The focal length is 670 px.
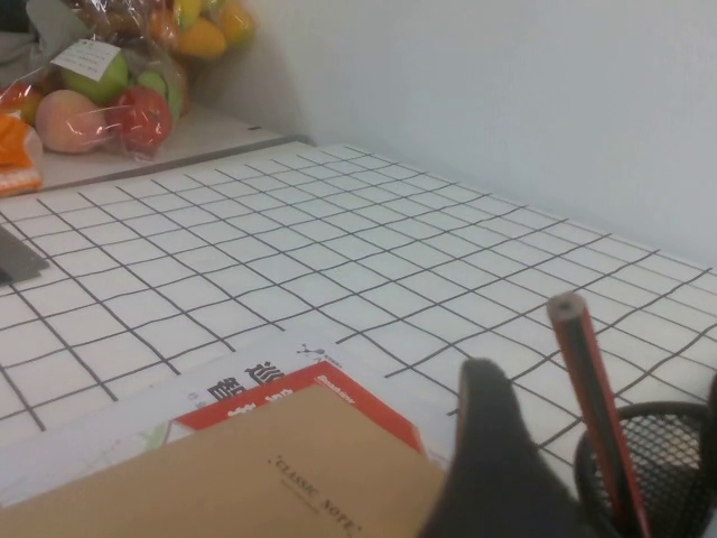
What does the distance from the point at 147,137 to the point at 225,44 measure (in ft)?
0.883

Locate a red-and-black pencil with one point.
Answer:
[594,415]

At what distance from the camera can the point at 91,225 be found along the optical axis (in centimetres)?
59.7

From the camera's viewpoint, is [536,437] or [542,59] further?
[542,59]

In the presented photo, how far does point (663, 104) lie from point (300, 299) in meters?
0.365

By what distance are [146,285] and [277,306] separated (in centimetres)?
10.1

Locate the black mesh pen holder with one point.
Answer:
[672,448]

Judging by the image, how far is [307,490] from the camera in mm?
278

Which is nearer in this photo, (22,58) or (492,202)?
(492,202)

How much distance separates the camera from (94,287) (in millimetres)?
491

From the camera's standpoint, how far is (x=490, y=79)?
721 mm

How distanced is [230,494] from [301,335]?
169 mm

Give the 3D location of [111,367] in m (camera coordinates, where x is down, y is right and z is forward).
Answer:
(0.053, -0.139, 0.399)

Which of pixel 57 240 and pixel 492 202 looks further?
pixel 492 202

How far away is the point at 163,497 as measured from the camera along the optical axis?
0.894 feet

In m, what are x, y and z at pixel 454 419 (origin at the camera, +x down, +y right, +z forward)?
(0.079, 0.058, 0.373)

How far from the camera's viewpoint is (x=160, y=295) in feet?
1.593

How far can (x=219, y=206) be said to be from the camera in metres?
0.661

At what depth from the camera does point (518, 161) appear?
2.365ft
